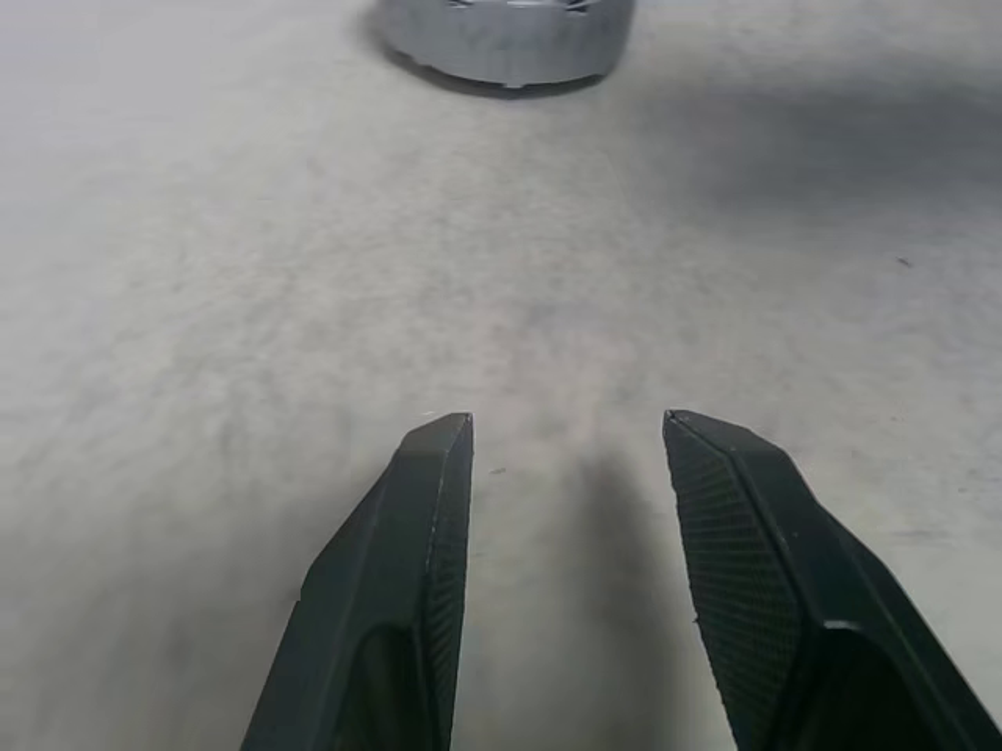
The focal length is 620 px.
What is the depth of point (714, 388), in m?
0.124
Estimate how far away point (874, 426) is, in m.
0.121
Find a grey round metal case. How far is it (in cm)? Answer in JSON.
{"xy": [512, 43], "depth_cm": 17.9}
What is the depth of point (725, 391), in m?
0.124
